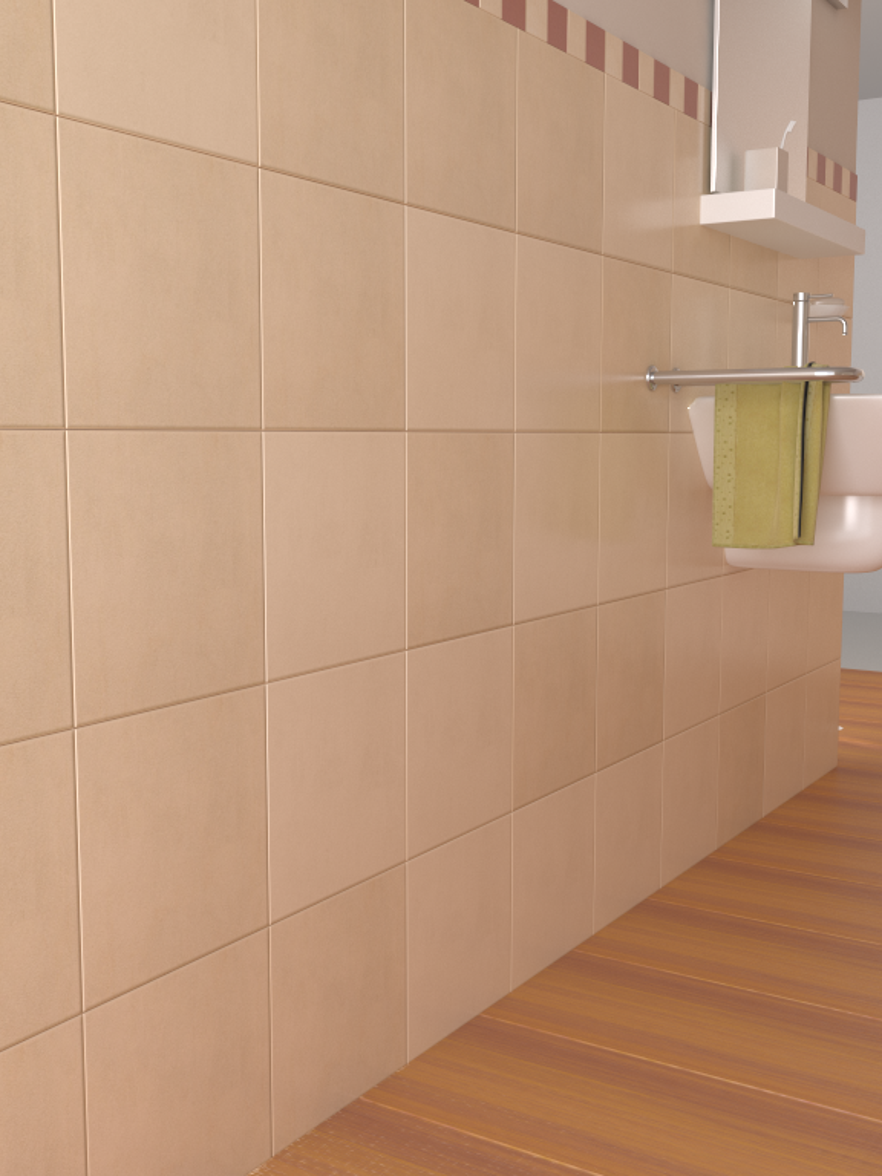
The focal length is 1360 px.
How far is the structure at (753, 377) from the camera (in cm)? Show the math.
Endpoints: (644, 378), (863, 375)
True size ≈ 35.3 cm
Apparent size = sqrt((863 - 644)^2 + (378 - 375)^2) = 219 px
Distance from the camera = focal length * true size / apparent size = 1360 * 35.3 / 219 = 219.2 cm
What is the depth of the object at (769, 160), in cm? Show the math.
Endpoints: (789, 121), (781, 192)
True size ≈ 12.8 cm
Apparent size = sqrt((789 - 781)^2 + (192 - 121)^2) = 71 px
Distance from the camera = focal length * true size / apparent size = 1360 * 12.8 / 71 = 245.2 cm
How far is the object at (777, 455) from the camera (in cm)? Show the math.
Endpoints: (770, 383), (770, 548)
True size ≈ 27.3 cm
Apparent size = 548 - 383 = 165 px
Distance from the camera = focal length * true size / apparent size = 1360 * 27.3 / 165 = 225.0 cm
